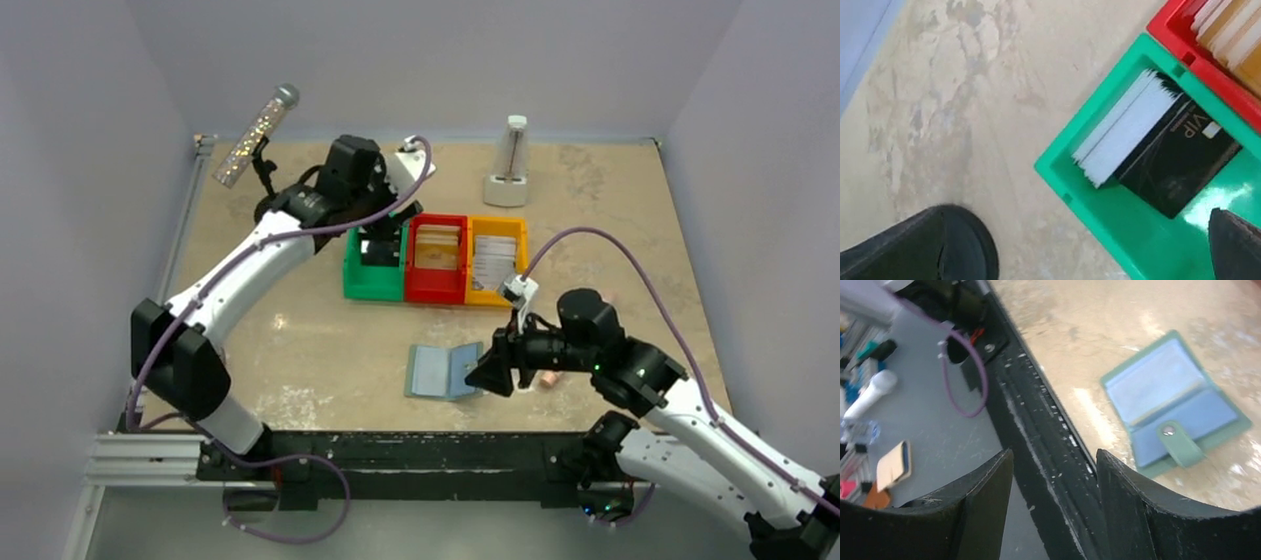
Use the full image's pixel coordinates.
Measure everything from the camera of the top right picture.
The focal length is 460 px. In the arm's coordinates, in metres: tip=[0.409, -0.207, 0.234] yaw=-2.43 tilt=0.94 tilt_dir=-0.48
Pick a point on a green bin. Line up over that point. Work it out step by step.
Green bin: pixel (1105, 208)
Where the gripper would land: (1214, 176)
Offset right in the picture: about -0.061 m
Offset up in the picture: about -0.020 m
Picture right, in the arm's axes = (cos(yaw), sin(yaw)) = (cos(-2.43), sin(-2.43)) = (-0.757, -0.653)
Picture up, in the arm's axes = (-sin(yaw), cos(yaw)) = (0.653, -0.757)
Move = offset right * picture right + offset up * picture up = -0.061 * (-0.757, -0.653) + (-0.020) * (0.653, -0.757) = (0.033, 0.055) m
New position = tip + move = (0.409, -0.207) + (0.033, 0.055) = (0.442, -0.152) m
Length of the move = sqrt(0.033^2 + 0.055^2) = 0.064 m
Lined up before the move (within 0.02 m)? 0.064 >= 0.02, so no
